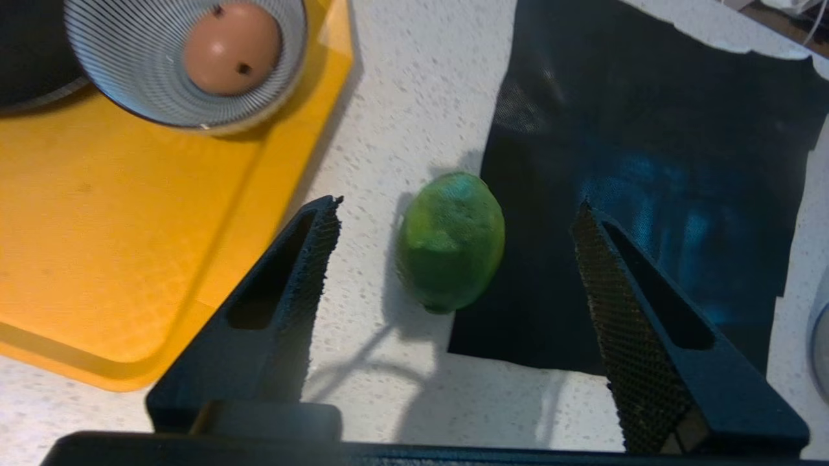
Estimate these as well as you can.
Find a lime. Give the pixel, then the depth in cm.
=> (451,241), 21 cm
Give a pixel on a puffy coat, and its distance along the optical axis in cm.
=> I don't see the puffy coat anywhere in the frame.
